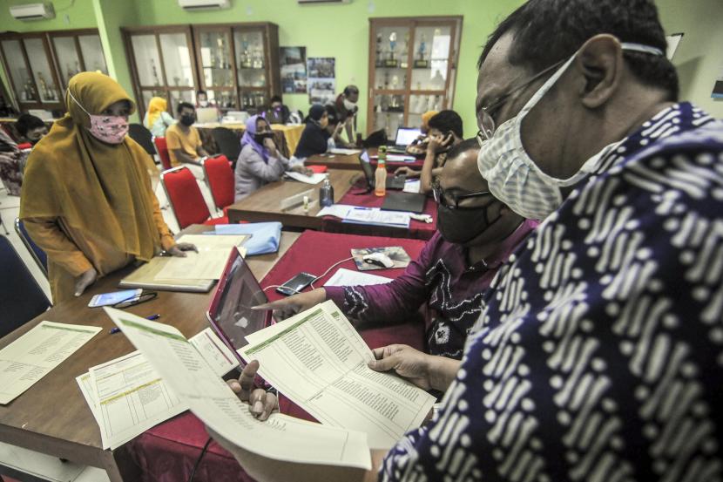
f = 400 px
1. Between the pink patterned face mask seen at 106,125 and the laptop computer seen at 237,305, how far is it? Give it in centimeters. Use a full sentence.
The direct distance between the laptop computer seen at 237,305 and the pink patterned face mask seen at 106,125 works out to 64.6 centimetres.
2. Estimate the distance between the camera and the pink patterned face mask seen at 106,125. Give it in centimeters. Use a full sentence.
From the viewpoint of this photo, the pink patterned face mask seen at 106,125 is 96.9 centimetres away.
